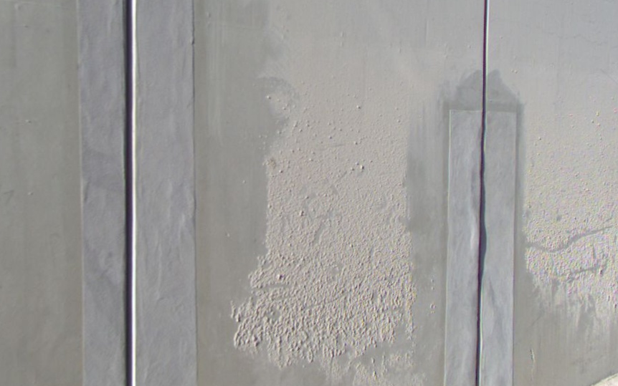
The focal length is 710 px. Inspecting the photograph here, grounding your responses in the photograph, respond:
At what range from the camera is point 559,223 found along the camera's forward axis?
13.6ft

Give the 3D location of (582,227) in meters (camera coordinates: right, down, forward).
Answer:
(1.57, 0.19, 4.40)

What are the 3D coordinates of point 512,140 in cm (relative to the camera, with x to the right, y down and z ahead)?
(101, -26, 372)

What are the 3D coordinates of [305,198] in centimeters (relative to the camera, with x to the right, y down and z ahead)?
(-2, 2, 259)

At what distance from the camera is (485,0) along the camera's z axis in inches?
134

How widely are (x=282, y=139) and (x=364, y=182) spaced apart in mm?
489

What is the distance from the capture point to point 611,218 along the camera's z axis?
4.71 meters

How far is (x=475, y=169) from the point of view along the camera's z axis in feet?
11.3

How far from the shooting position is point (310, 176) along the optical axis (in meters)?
2.61

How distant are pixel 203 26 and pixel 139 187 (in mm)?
521

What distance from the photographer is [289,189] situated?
2533 millimetres

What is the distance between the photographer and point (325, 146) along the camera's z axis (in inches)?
105

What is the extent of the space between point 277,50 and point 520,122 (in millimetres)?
1744

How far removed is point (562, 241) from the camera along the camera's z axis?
4.19 meters

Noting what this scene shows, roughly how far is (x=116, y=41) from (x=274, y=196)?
31.8 inches

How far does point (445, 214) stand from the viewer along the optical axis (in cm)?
330
